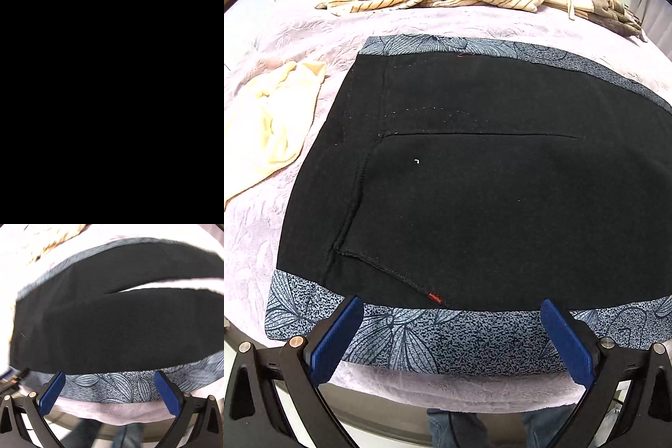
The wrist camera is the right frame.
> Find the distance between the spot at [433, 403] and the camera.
roughly 12.5 cm
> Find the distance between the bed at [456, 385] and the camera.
roughly 12.4 cm
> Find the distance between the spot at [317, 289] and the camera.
roughly 12.7 cm
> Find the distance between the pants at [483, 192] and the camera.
roughly 15.0 cm
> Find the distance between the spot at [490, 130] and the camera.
roughly 16.7 cm
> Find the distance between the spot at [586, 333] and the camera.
roughly 6.7 cm
